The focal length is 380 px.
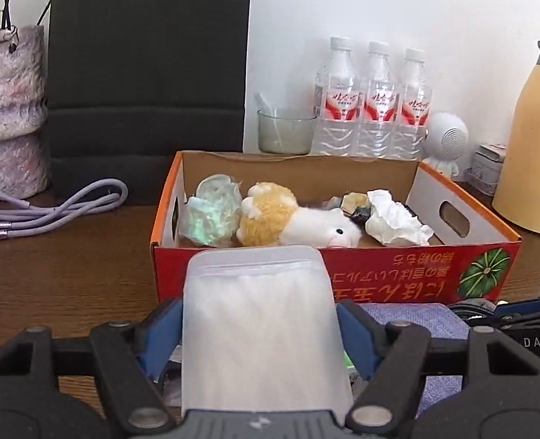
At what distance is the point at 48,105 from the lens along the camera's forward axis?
40.4 centimetres

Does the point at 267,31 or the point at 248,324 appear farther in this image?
the point at 267,31

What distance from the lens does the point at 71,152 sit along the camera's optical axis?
0.434 meters

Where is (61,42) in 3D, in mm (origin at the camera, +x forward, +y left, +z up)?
(375, 249, 212)

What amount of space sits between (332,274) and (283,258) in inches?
5.59

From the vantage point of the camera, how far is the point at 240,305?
0.432 feet

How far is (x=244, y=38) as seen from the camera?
1.332 ft

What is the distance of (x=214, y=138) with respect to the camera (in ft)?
1.498

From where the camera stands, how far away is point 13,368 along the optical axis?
7.4cm

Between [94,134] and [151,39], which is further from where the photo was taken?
[94,134]

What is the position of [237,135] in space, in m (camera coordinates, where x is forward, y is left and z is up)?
(0.458, 0.039, 0.102)

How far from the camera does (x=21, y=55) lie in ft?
1.231

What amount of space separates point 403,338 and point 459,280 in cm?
25.4

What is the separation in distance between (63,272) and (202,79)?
264 mm

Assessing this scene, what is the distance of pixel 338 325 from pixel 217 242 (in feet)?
0.794

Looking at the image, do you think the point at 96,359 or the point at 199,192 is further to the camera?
the point at 199,192

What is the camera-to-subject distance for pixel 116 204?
1.467 ft
